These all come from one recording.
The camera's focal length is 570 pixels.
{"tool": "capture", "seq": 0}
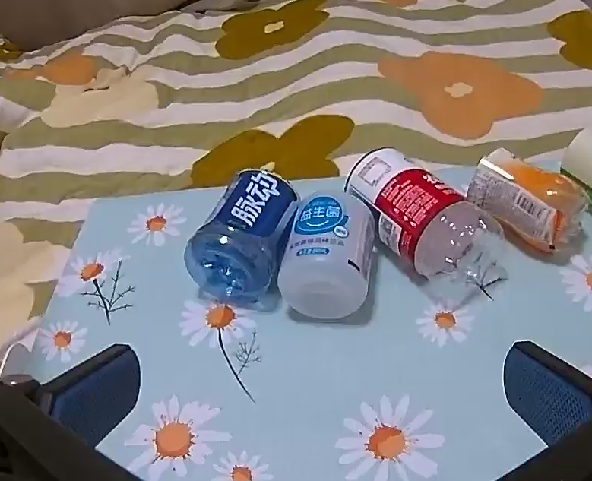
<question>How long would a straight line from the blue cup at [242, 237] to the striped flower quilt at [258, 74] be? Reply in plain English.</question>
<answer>Estimated: 29.8 inches.</answer>
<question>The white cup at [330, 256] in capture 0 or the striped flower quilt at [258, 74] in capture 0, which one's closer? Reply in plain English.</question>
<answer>The white cup is closest.</answer>
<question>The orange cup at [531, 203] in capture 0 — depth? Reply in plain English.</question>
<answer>The orange cup at [531, 203] in capture 0 sits about 15.3 inches away.</answer>
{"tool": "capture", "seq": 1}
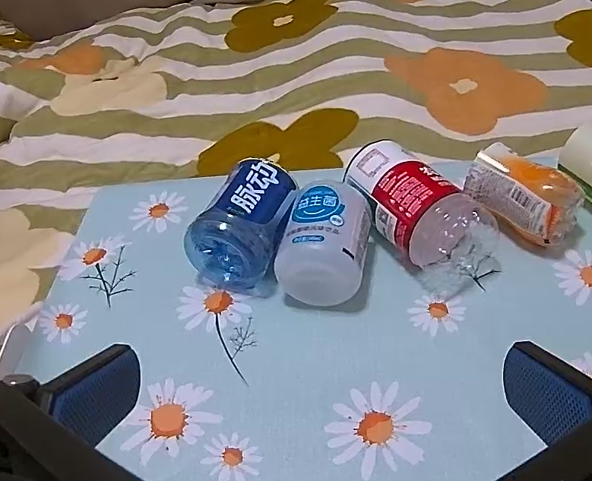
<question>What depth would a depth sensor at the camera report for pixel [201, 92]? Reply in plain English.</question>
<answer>40.9 inches.</answer>
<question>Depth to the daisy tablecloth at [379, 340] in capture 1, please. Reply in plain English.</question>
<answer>I'd say 14.8 inches.</answer>
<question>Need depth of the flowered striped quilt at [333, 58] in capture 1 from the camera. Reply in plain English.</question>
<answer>Looks like 38.6 inches.</answer>
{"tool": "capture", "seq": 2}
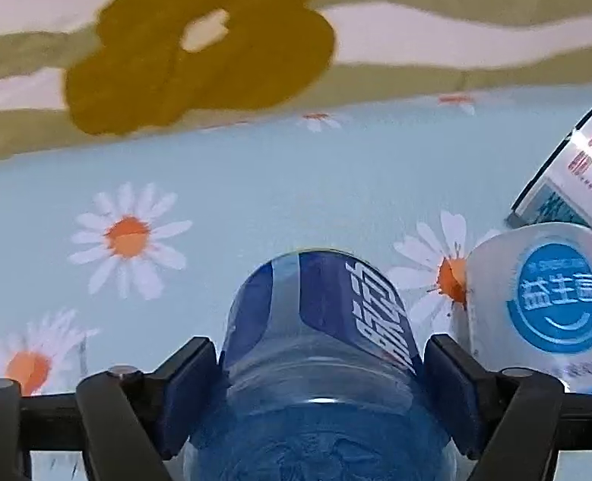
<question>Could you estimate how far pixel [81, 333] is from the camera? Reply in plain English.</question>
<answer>Around 8.6 inches.</answer>
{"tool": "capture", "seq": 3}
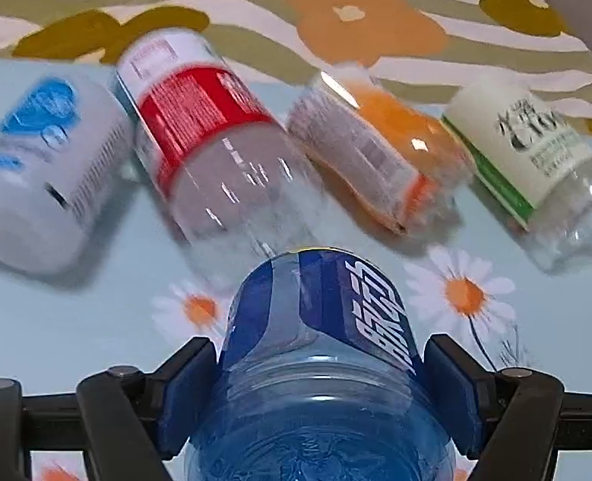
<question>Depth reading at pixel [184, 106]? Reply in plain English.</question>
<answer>Around 9.4 inches.</answer>
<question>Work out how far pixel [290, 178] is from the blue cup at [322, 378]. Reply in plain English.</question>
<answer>I get 5.0 inches.</answer>
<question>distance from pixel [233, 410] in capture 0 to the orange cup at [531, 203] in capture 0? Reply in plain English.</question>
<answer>10.0 inches</answer>
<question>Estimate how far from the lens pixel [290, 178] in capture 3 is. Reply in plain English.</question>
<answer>Looks like 9.2 inches.</answer>
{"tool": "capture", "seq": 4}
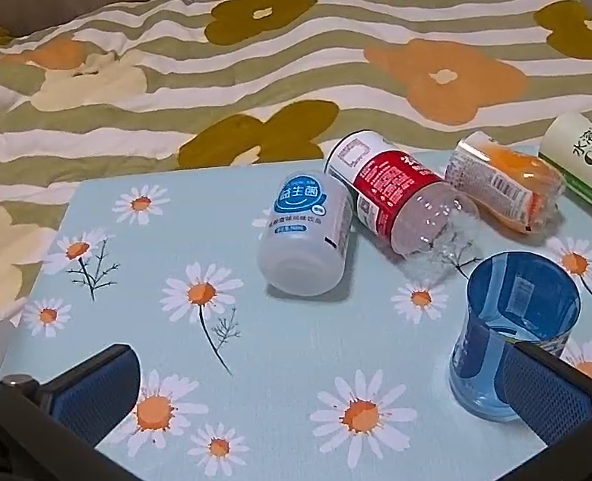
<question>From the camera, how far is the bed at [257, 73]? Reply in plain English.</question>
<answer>The bed at [257, 73] sits about 39.8 inches away.</answer>
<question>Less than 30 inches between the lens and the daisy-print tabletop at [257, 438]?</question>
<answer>yes</answer>
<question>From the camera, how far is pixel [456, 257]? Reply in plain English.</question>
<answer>16.3 inches, roughly.</answer>
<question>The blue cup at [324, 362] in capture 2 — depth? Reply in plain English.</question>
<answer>The blue cup at [324, 362] in capture 2 sits about 4.8 inches away.</answer>
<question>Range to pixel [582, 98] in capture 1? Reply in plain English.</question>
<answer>Maybe 34.3 inches.</answer>
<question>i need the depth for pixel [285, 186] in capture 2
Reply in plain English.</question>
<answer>Pixel [285, 186] in capture 2 sits about 9.9 inches away.</answer>
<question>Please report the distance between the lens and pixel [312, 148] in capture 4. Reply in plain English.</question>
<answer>Roughly 31.2 inches.</answer>
